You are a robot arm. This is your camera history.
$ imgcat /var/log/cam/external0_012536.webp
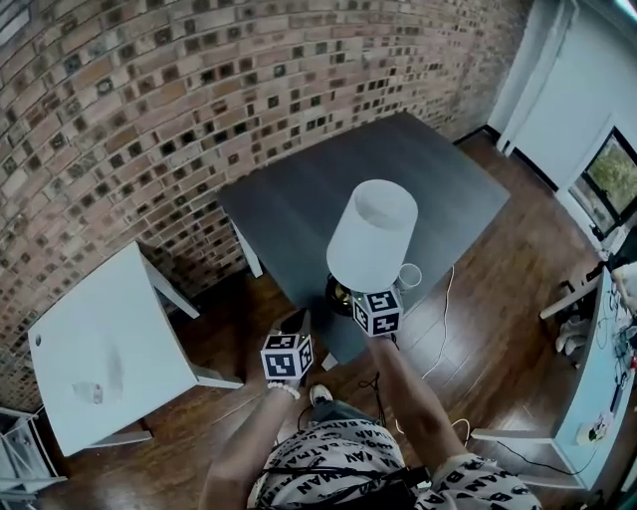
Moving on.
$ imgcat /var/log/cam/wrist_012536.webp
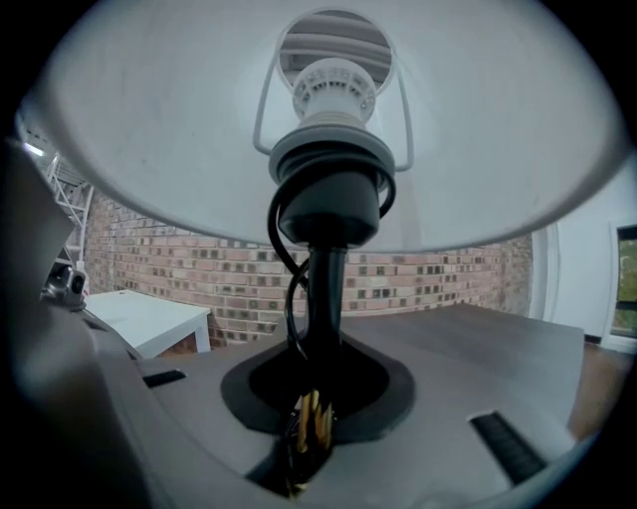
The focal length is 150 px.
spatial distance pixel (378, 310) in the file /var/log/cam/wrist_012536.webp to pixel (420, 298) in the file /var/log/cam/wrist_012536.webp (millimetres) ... 281
